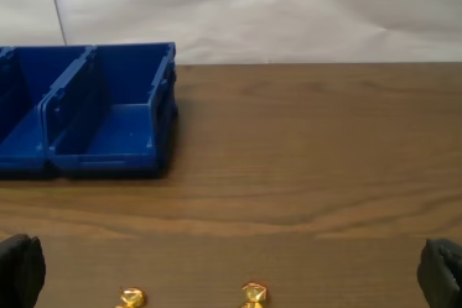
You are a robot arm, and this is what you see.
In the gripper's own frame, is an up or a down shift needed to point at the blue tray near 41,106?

down

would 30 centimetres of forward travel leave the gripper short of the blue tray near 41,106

no

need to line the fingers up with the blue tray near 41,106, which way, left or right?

left

